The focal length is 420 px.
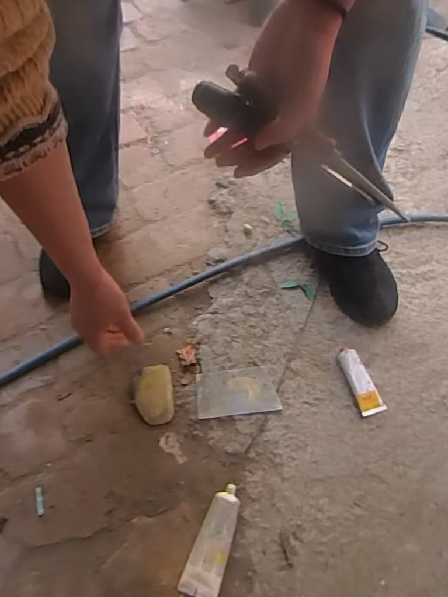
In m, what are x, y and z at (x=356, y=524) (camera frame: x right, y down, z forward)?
(0.180, 0.307, 0.567)

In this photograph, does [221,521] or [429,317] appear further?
[429,317]

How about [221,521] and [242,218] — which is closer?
[221,521]

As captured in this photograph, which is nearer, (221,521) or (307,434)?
(221,521)

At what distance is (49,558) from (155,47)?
1106mm

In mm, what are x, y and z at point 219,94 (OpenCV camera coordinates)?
(-4, -190, 397)

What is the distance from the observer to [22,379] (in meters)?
0.68

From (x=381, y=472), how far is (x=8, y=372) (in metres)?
0.60

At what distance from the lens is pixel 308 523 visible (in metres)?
0.56

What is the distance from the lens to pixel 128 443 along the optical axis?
63.9 centimetres

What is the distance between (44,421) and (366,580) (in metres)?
0.50

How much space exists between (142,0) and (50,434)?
1.02 m

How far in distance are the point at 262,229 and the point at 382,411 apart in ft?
1.30

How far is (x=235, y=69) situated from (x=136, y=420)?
508 mm

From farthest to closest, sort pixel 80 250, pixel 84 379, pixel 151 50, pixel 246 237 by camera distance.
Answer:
pixel 151 50, pixel 246 237, pixel 84 379, pixel 80 250

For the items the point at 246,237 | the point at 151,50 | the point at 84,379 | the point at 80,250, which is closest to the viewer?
the point at 80,250

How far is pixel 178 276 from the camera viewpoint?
78.0 centimetres

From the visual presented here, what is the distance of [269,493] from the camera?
58.3 centimetres

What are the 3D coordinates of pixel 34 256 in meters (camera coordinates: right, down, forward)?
(-0.364, -0.081, 0.799)

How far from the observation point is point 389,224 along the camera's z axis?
835 mm

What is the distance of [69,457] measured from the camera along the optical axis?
0.62 m

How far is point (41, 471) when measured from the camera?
60.1 cm

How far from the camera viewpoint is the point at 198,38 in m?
1.09
